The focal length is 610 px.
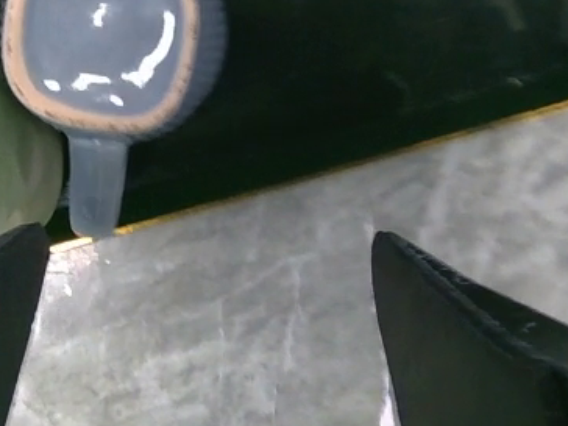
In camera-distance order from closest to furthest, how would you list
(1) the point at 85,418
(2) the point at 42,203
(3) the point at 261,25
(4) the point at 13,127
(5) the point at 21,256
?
(5) the point at 21,256 → (4) the point at 13,127 → (2) the point at 42,203 → (3) the point at 261,25 → (1) the point at 85,418

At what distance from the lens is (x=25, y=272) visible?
13.4cm

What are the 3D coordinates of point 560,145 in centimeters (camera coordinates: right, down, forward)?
(11.5, -2.8, 26.2)

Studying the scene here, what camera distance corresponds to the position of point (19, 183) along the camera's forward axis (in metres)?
0.167

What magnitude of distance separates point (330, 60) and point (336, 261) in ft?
0.271

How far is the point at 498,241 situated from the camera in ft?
0.884

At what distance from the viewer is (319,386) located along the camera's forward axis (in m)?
0.274

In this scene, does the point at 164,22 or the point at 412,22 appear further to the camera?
the point at 412,22

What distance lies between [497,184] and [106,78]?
183 mm

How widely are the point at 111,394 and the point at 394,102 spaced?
0.167 metres

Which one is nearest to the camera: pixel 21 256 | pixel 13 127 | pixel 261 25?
pixel 21 256

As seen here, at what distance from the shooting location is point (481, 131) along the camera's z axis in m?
0.255

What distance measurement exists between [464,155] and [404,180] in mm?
26

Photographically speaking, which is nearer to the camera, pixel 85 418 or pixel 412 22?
pixel 412 22

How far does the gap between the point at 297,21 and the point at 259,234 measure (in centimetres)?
8.5

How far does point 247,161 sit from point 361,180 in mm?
48

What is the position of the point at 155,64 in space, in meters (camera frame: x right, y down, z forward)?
(-0.029, -0.034, 0.135)

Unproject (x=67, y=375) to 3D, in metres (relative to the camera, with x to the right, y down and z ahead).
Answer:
(-0.090, 0.067, 0.251)

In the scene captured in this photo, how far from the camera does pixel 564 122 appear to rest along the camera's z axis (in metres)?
0.260

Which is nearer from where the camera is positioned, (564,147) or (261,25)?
(261,25)

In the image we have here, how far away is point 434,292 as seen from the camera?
4.19 inches

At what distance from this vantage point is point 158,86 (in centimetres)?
13.6

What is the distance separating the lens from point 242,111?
0.759 ft
